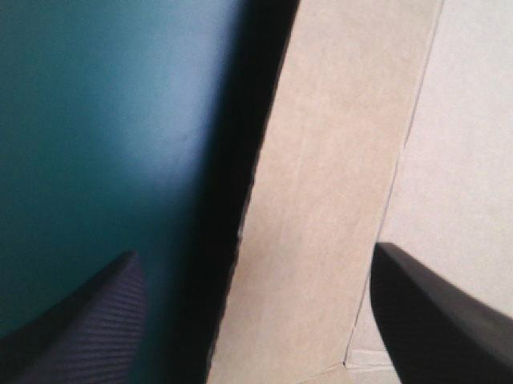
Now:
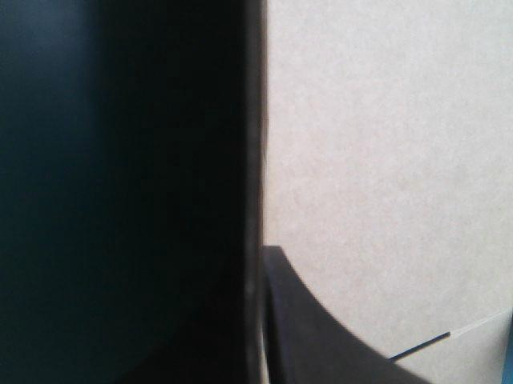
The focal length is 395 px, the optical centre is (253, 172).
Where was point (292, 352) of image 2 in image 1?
on the gripper
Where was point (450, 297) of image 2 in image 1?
out of view
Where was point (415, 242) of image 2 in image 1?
out of view
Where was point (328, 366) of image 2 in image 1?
on the gripper
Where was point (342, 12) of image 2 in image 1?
out of view
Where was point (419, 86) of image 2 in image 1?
out of view
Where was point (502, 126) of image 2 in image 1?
out of view
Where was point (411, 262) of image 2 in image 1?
out of view
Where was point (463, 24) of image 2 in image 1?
out of view
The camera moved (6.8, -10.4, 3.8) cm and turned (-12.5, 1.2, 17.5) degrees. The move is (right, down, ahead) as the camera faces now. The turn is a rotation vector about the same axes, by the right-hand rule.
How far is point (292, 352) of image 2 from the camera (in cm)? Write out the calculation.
Same point in image 1: it moves with the camera, so can't triangulate
Estimated depth: about 6.6 cm
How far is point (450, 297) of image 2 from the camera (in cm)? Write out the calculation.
Same point in image 1: out of view, so can't triangulate
Estimated depth: about 21.8 cm
